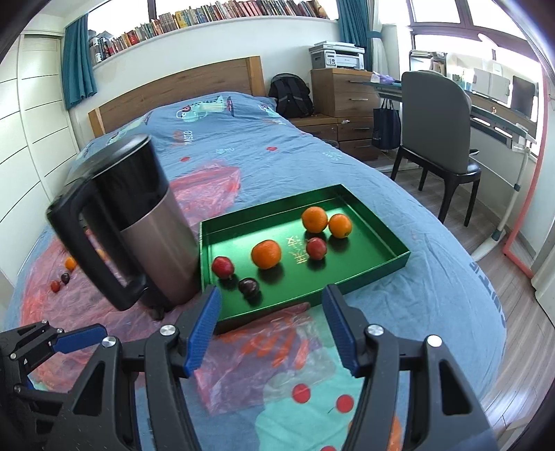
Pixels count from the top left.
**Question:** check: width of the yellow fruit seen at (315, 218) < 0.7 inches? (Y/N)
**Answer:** N

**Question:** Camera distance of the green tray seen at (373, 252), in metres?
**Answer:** 0.315 metres

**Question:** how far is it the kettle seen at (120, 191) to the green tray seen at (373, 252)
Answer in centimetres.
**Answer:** 35.5 centimetres

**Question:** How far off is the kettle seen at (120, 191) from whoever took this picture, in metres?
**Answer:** 0.178 metres

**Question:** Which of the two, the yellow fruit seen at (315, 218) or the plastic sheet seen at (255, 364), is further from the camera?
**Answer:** the yellow fruit

